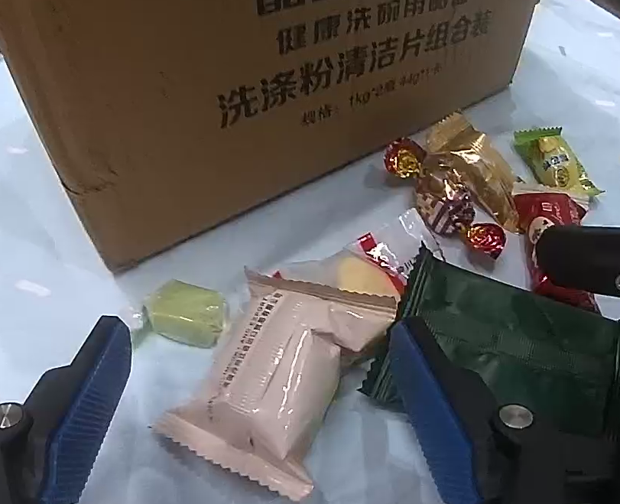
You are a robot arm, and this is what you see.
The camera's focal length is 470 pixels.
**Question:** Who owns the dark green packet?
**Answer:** The photo can't tell me who owns the dark green packet.

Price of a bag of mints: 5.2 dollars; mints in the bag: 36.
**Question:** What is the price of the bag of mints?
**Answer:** 5.2 dollars

**Question:** The cardboard box near column 251, row 4 further away than the spot at column 173, row 273? Answer yes or no.
**Answer:** No

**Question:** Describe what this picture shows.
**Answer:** A gripper reaches toward assorted wrapped sweets and snack packets lying on a pale surface in front of a brown carton.

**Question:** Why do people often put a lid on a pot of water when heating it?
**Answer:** A lid keeps heat in, so the water boils faster.

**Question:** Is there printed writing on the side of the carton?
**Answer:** Yes, there is dark printed Chinese writing on its side.

